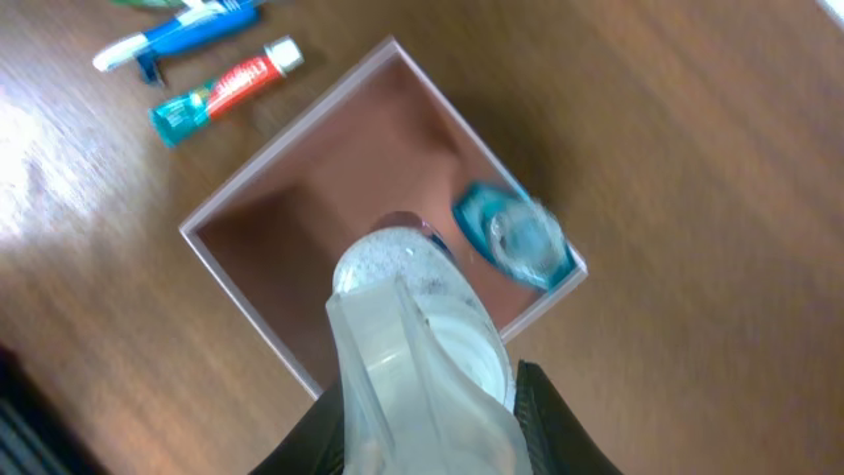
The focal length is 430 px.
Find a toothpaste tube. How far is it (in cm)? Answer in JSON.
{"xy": [191, 110], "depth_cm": 36.3}
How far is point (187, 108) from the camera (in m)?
0.363
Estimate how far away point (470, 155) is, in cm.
36.2
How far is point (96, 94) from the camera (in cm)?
38.1
